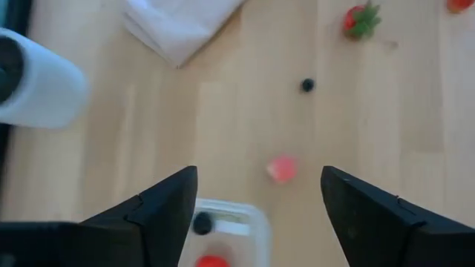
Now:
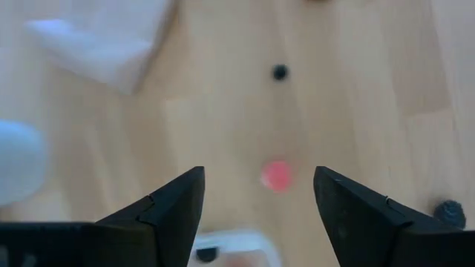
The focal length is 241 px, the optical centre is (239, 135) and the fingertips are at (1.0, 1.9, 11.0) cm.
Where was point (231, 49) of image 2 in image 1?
[271, 57]
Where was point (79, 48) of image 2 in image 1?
[152, 19]
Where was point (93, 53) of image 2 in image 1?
[162, 26]
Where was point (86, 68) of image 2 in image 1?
[149, 37]
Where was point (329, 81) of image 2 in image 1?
[345, 104]
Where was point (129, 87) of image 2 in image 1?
[179, 63]
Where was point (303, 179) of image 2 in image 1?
[307, 177]
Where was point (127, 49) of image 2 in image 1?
[188, 30]
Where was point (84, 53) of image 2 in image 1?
[155, 24]
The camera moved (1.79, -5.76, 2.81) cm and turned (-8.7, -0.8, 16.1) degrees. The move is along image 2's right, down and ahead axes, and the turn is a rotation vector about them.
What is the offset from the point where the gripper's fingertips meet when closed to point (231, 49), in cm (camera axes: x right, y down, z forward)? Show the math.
Same point in image 1: (271, 57)
Lens distortion: small
Without the rotation = (271, 57) rotated by (8.7, 0.8, -16.1) degrees = (247, 8)
Parallax in y = 8 - 49 = -41 px
Pixels from centre = 8 - 135 = -127 px
Depth = (focal length * move down - pixels from centre * move ahead) / parallax = (241 * (-5.76) - (-127) * 2.81) / (-41) = (-1388.16 - (-356.87)) / (-41) = -1031.29 / (-41) = 25.2 cm
Right of the camera ≈ -0.9 cm
Down from the camera ≈ -9.1 cm
From the fingertips = (right, down, depth) - fingertips = (-0.9, -9.1, 25.2) - (1.0, 1.9, 11.0) = (-1.9, -11.0, 14.2) cm
Between the fingers? no
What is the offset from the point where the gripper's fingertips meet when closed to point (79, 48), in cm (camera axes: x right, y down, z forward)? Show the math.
Same point in image 1: (152, 19)
Lens distortion: small
Without the rotation = (152, 19) rotated by (8.7, 0.8, -16.1) degrees = (113, 3)
Parallax in y = 3 - 48 = -45 px
Pixels from centre = 3 - 135 = -132 px
Depth = (focal length * move down - pixels from centre * move ahead) / parallax = (241 * (-5.76) - (-132) * 2.81) / (-45) = (-1388.16 - (-370.92)) / (-45) = -1017.24 / (-45) = 22.6 cm
Right of the camera ≈ -15.2 cm
Down from the camera ≈ -8.3 cm
From the fingertips = (right, down, depth) - fingertips = (-15.2, -8.3, 22.6) - (1.0, 1.9, 11.0) = (-16.2, -10.2, 11.6) cm
Between the fingers? no
